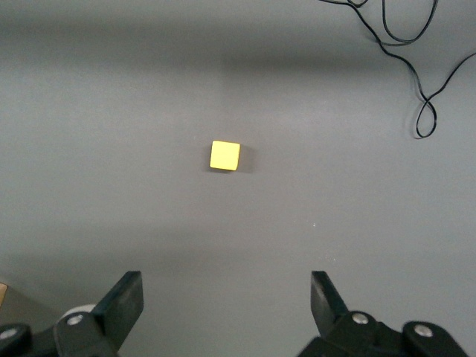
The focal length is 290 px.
Input: Tell me the width of the small bright yellow cube in the real world. Reply in plain English.
Output: To grasp the small bright yellow cube, the gripper must open about 5.1 cm.
Input: How far is the small bright yellow cube from where the picture was taken? Reply in plain English.
Output: The small bright yellow cube sits 54.5 cm from the camera.
